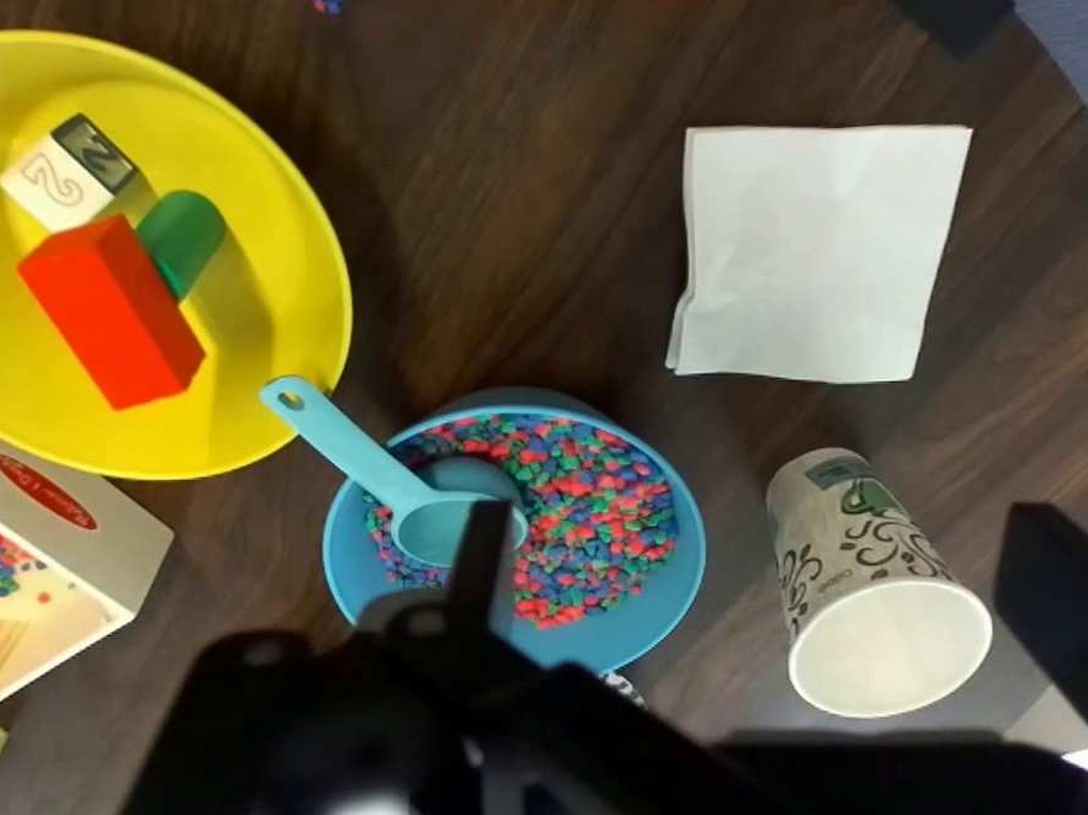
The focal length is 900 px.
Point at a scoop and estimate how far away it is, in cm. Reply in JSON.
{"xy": [434, 496], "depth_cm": 39.0}
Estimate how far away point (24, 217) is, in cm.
37.4
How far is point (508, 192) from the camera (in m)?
0.386
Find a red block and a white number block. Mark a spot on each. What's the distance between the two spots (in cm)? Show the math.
Red block: pixel (89, 271), depth ≈ 29.7 cm
White number block: pixel (72, 172), depth ≈ 33.6 cm
Difference across the image ≈ 5.2 cm
Depth difference = 33.6 − 29.7 = 3.9 cm
Total distance = √(difference across the image² + depth difference²) = √(5.2² + 3.9²) = 6.5 cm
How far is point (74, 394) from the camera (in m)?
0.384
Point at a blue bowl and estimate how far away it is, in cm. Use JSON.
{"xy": [614, 634], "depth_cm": 46.9}
